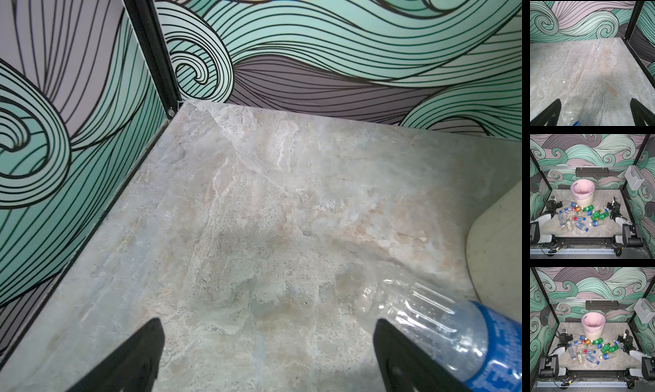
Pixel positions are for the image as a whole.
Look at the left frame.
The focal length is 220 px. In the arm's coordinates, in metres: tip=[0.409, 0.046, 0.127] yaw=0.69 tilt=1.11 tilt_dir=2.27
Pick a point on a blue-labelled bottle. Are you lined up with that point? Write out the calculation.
Blue-labelled bottle: at (501, 349)
Spot straight below the gripper: (267, 356)
Error right in the picture: about 0.159 m
Error up in the picture: about -0.002 m
Picture right, in the arm's axes = (cos(yaw), sin(yaw)) = (cos(0.69), sin(0.69)) = (0.771, 0.637)
Picture up, in the arm's axes = (-sin(yaw), cos(yaw)) = (-0.637, 0.771)
Move = error right * picture right + error up * picture up = 0.159 * (0.771, 0.637) + (-0.002) * (-0.637, 0.771) = (0.124, 0.100) m
Target = tip + move = (0.409, 0.046) + (0.124, 0.100) = (0.533, 0.146) m
Length of the move = sqrt(0.124^2 + 0.100^2) = 0.159 m
Lined up (within 0.02 m)? 0.159 >= 0.02, so no
